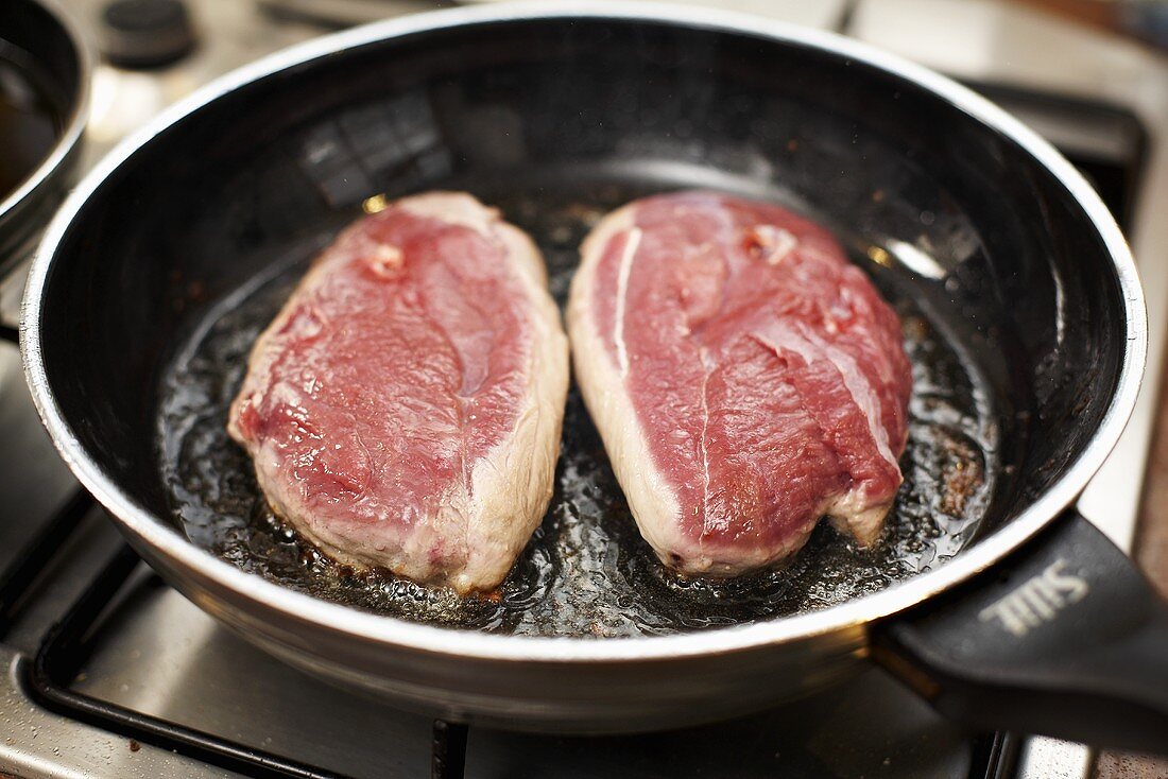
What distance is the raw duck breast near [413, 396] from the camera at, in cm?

35.7 cm

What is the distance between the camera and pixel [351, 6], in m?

0.515 m

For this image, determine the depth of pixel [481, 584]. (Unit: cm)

33.7 cm

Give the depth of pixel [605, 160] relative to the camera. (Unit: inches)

17.9 in

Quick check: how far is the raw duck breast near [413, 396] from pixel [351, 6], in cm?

21.3 cm

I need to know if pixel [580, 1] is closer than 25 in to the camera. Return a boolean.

true

